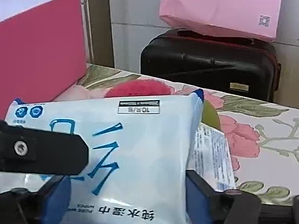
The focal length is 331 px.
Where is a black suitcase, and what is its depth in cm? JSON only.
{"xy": [211, 65], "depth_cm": 78.4}
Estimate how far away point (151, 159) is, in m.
0.142
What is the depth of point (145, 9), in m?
1.029
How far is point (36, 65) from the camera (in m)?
0.331
